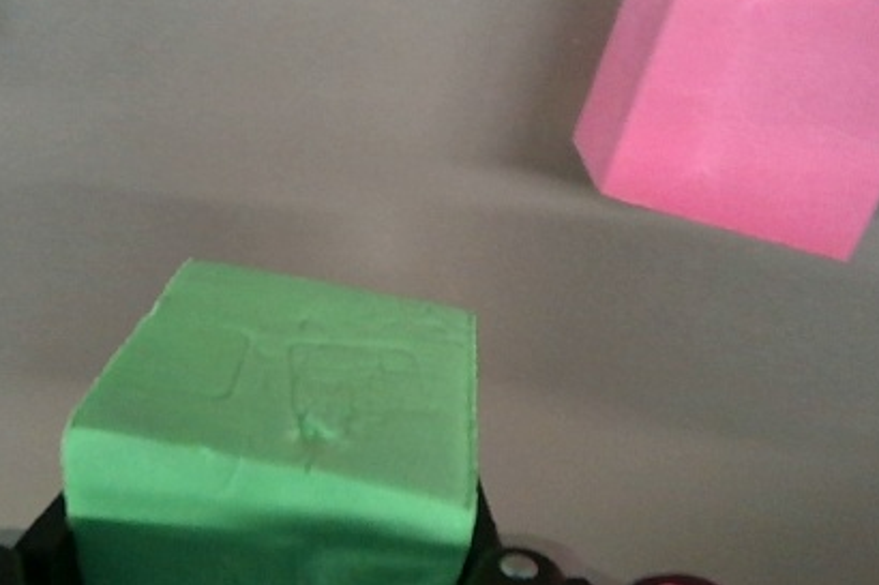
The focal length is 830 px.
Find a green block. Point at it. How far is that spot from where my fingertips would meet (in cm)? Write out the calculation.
Where the fingertips would meet: at (280, 513), depth ≈ 16.4 cm
Green block: at (271, 468), depth ≈ 11.5 cm
Forward = object depth − fingertip depth = 11.5 − 16.4 = -4.9 cm
Right of the fingertips ≈ 0.2 cm
Down from the fingertips ≈ -2.5 cm
Straight-line distance = √(forward² + right² + down²) = √((-4.9)² + 0.2² + (-2.5)²) = 5.5 cm
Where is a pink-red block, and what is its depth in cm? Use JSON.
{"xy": [757, 103], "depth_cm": 18.6}
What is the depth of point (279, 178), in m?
0.273
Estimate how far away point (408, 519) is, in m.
0.114
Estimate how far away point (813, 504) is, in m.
0.277
